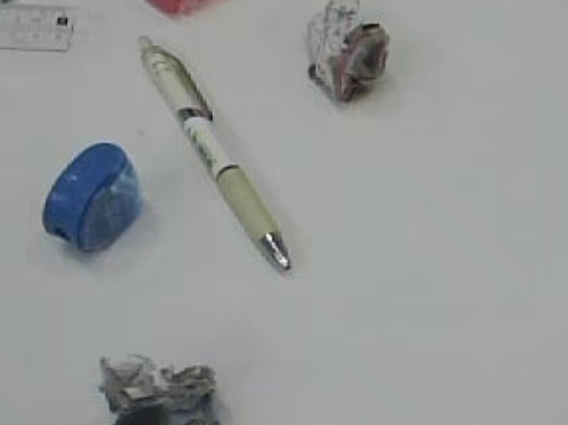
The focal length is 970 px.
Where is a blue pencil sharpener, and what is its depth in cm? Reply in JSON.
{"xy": [96, 195], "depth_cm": 37.1}
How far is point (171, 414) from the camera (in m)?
0.330
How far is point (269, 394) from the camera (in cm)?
36.1
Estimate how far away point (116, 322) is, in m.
0.374
